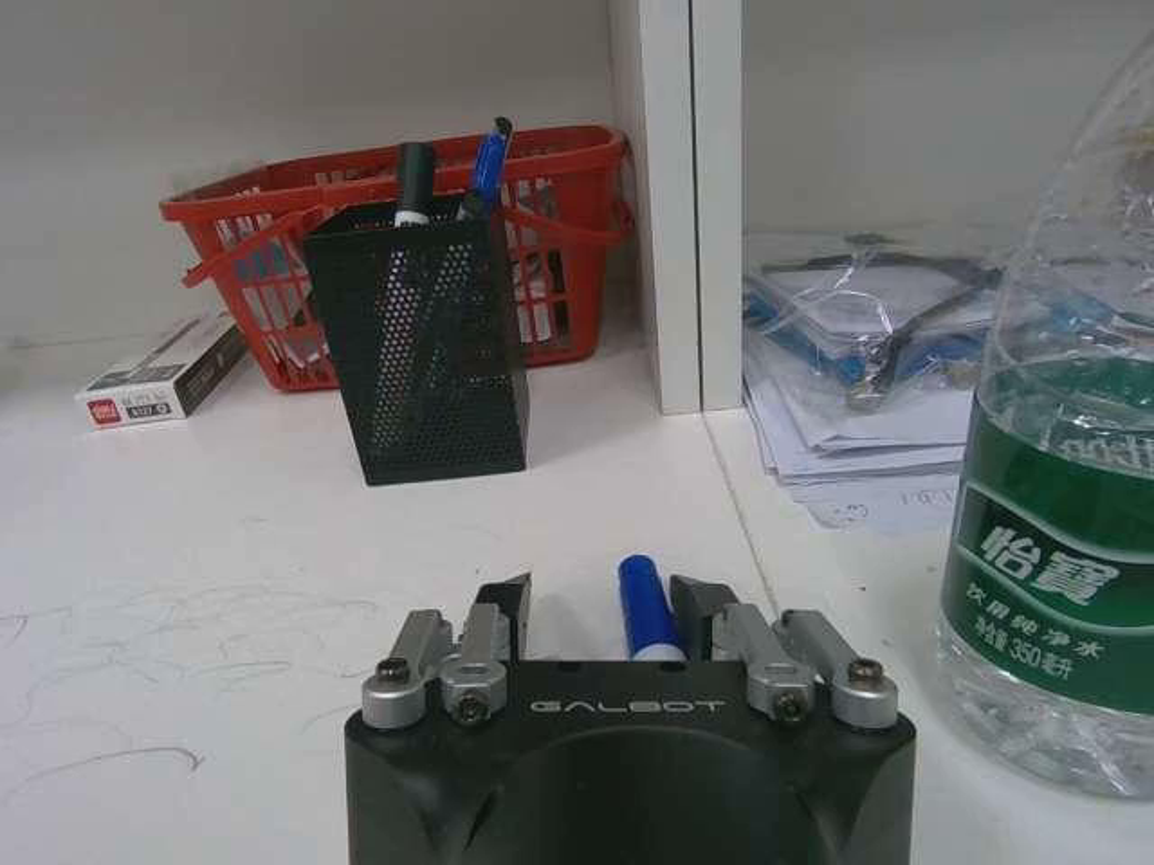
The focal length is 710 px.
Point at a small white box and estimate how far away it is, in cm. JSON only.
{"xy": [157, 386], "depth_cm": 39.8}
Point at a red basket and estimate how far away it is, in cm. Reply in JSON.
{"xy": [246, 224], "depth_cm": 35.6}
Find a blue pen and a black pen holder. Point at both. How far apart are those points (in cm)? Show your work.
Blue pen: pixel (651, 631), depth ≈ 18.4 cm
Black pen holder: pixel (415, 298), depth ≈ 27.5 cm
Offset across the image ≈ 13.2 cm
Depth offset = 27.5 − 18.4 = 9.1 cm
Total distance = √(offset across the image² + depth offset²) = √(13.2² + 9.1²) = 16.0 cm
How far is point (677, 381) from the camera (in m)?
0.33
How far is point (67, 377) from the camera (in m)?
0.50
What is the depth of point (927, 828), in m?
0.16
